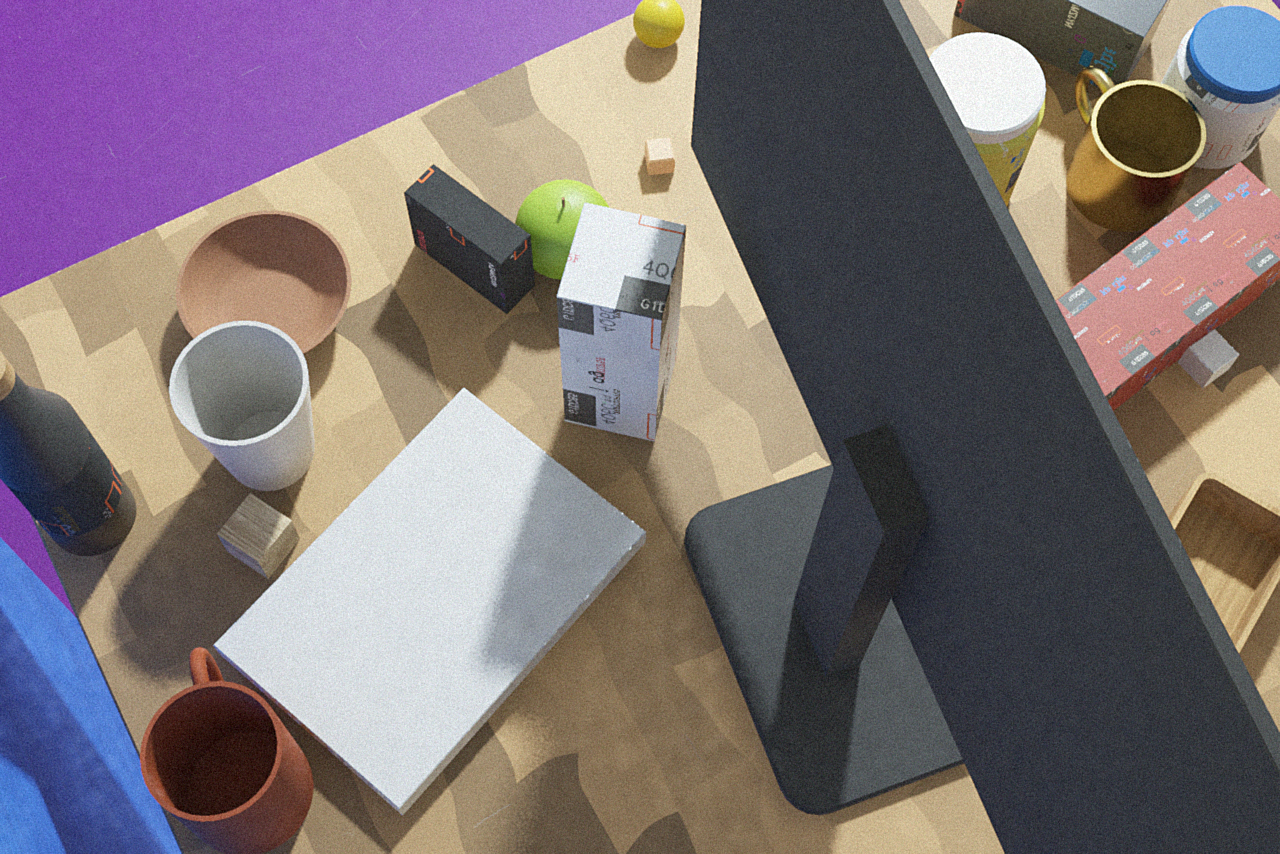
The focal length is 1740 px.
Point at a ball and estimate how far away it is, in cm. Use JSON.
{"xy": [658, 22], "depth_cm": 131.2}
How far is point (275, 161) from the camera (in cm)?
217.3
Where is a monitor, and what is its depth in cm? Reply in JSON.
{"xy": [947, 481], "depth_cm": 85.0}
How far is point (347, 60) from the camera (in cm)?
223.5
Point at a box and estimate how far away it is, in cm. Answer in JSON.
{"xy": [431, 598], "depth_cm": 114.2}
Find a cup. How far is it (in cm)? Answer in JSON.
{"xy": [247, 402], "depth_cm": 119.7}
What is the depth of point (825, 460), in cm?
120.9
